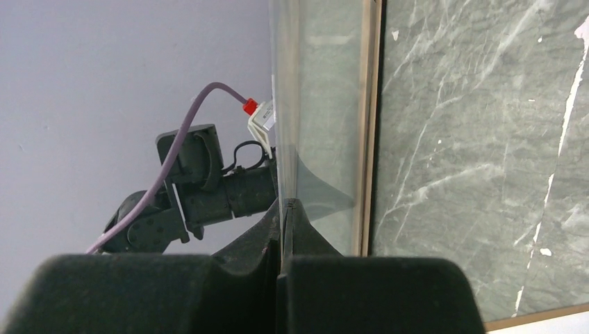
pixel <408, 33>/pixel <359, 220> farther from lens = pixel <359, 220>
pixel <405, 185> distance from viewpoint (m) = 0.356
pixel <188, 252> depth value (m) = 0.681
